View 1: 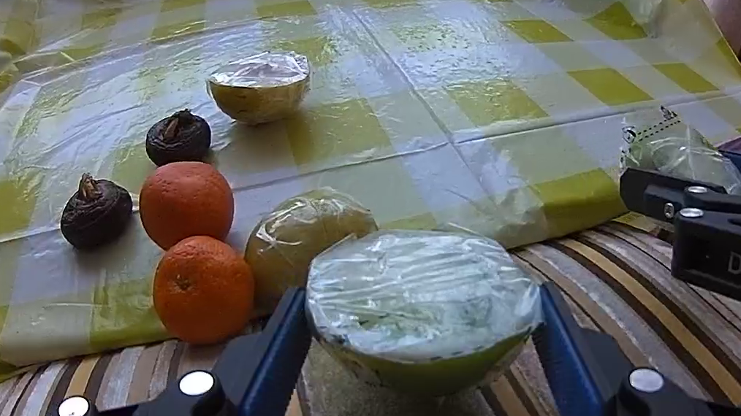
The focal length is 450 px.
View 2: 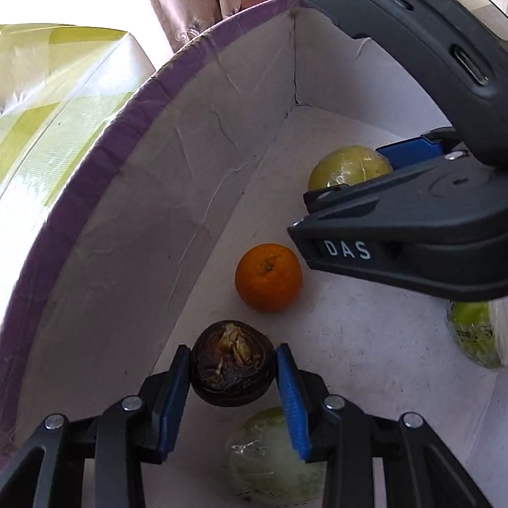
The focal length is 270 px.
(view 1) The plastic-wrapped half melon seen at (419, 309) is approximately 0.057 meters in width.
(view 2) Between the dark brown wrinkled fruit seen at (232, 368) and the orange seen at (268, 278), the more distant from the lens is the orange.
